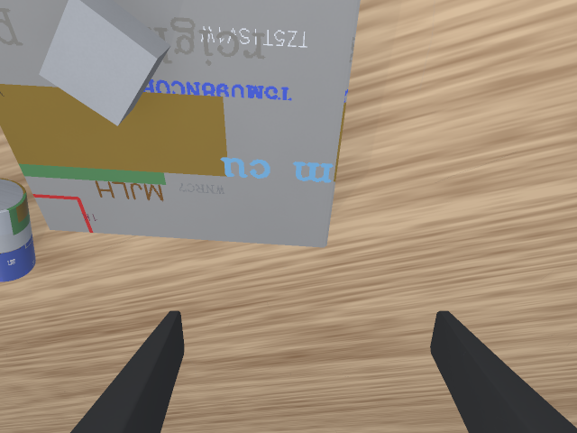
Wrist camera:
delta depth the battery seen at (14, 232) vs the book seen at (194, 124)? 4.0 centimeters
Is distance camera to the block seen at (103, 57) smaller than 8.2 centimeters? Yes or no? No
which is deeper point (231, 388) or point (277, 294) Point (231, 388)
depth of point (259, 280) 22.8 centimeters
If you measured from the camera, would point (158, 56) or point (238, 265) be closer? Point (158, 56)
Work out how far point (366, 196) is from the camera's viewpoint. 18.5 centimeters
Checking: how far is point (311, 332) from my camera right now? 25.8 centimeters
